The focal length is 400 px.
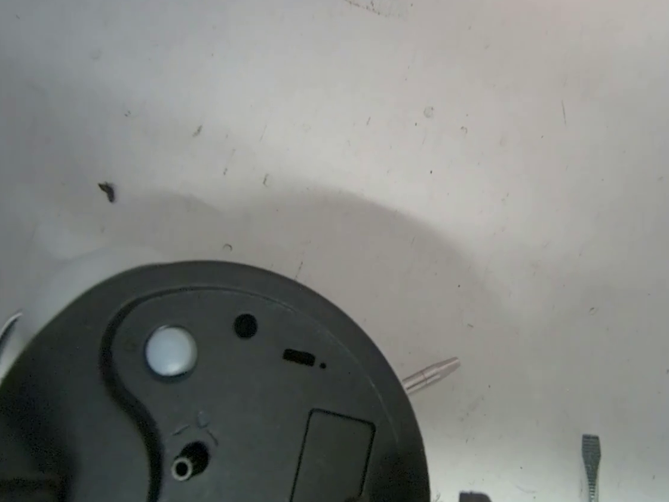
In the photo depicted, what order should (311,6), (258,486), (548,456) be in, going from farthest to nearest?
1. (311,6)
2. (548,456)
3. (258,486)

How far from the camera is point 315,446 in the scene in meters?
0.099

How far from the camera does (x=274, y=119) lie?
169 mm

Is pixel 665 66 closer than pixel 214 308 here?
No

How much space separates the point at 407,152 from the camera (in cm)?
16.0

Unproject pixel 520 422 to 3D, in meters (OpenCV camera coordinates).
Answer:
(0.071, 0.060, 0.140)

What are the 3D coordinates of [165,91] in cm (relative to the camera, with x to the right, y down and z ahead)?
(-6.6, -6.0, 17.7)

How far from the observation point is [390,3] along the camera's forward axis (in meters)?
0.170

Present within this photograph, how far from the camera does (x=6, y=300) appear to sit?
0.174 metres

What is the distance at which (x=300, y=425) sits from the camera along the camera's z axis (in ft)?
0.330

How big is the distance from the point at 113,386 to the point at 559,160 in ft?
0.543

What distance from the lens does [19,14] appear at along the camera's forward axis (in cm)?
19.0

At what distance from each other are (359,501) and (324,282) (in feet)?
0.275

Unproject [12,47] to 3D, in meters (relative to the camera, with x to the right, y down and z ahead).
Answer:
(-0.129, -0.076, 0.189)

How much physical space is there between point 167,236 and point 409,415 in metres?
0.118

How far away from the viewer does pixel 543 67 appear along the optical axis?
157mm

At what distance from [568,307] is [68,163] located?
205mm

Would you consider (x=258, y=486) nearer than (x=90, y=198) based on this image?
Yes

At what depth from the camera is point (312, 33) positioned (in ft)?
0.566

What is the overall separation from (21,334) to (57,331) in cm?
7.8

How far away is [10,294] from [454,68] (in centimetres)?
19.5

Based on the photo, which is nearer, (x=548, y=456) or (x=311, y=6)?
(x=548, y=456)

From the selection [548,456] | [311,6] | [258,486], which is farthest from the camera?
[311,6]
